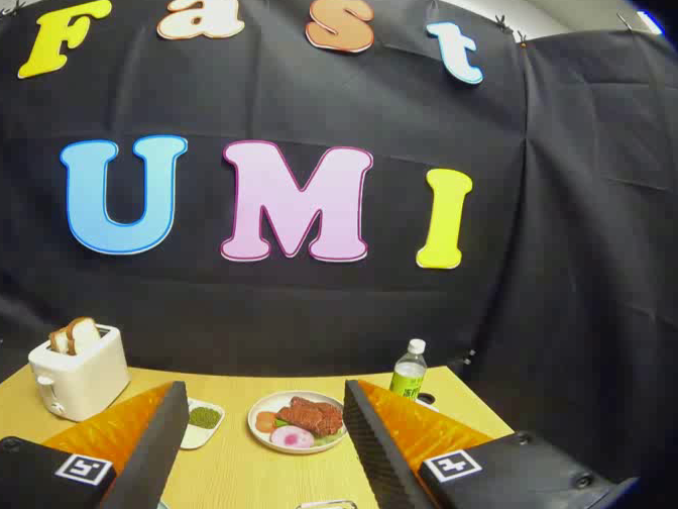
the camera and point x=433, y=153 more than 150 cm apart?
no

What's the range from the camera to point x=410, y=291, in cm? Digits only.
90.9

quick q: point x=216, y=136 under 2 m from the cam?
yes

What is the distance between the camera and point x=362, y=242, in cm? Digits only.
84.2

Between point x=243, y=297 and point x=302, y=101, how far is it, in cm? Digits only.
57.9

